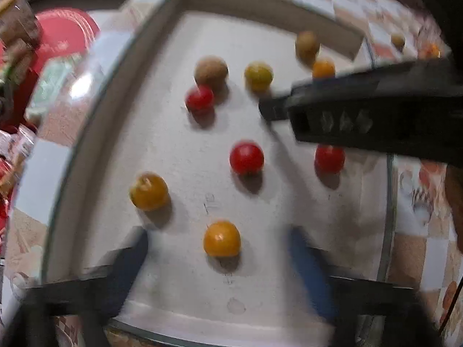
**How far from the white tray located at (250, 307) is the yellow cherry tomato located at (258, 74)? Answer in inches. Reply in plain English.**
I'd say 6.3 inches.

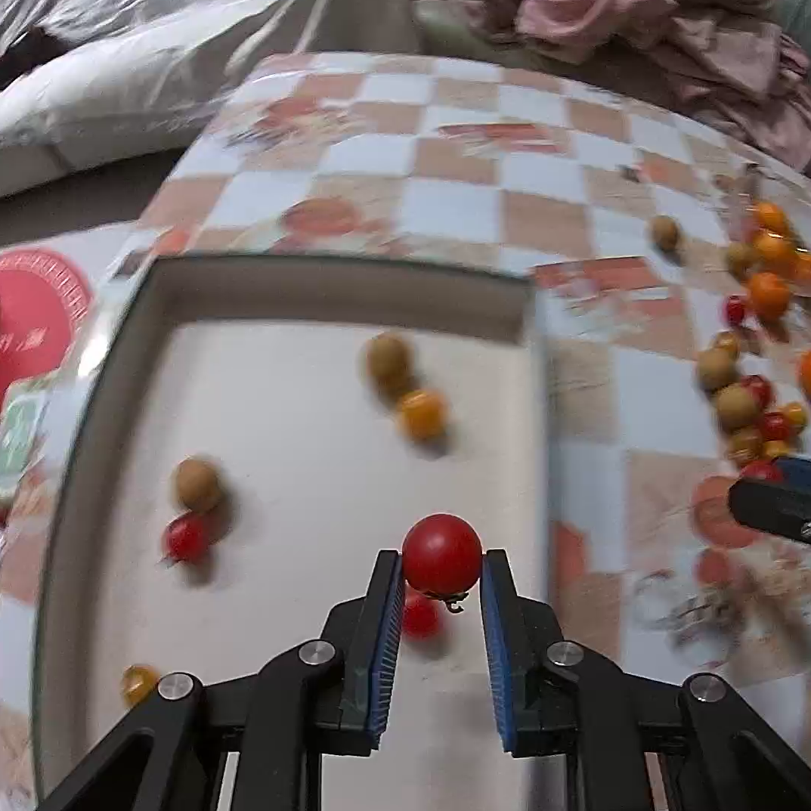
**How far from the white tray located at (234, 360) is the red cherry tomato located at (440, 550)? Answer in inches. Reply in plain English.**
I'd say 6.5 inches.

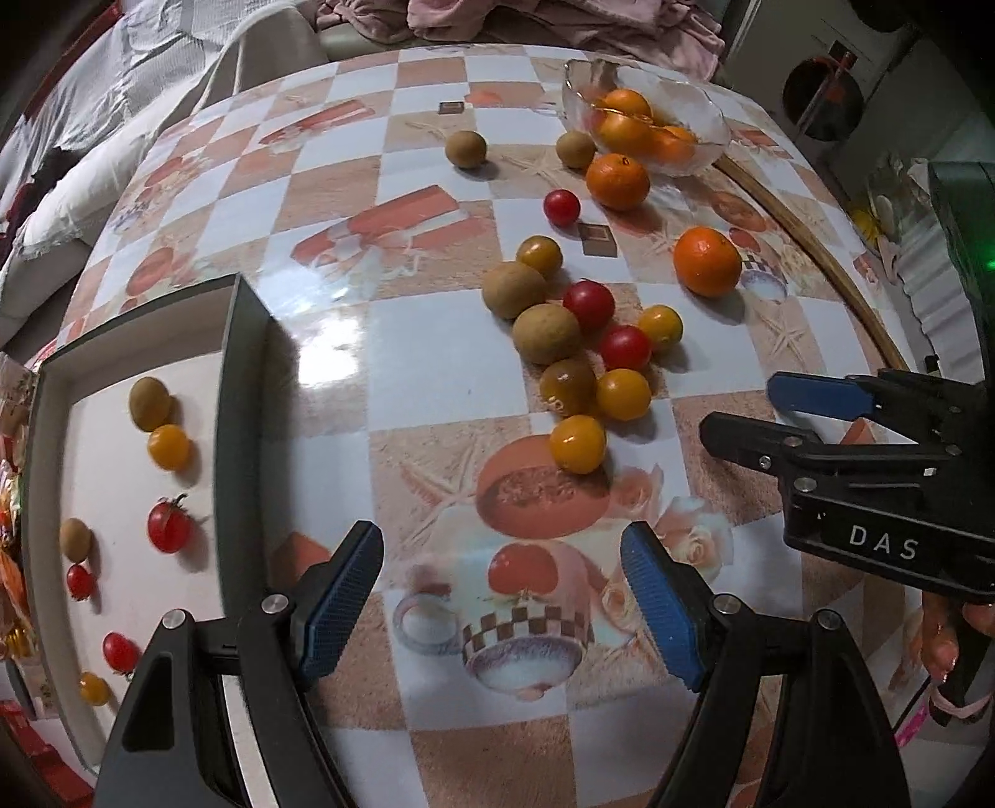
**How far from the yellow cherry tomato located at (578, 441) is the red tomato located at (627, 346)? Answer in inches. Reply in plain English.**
I'd say 1.8 inches.

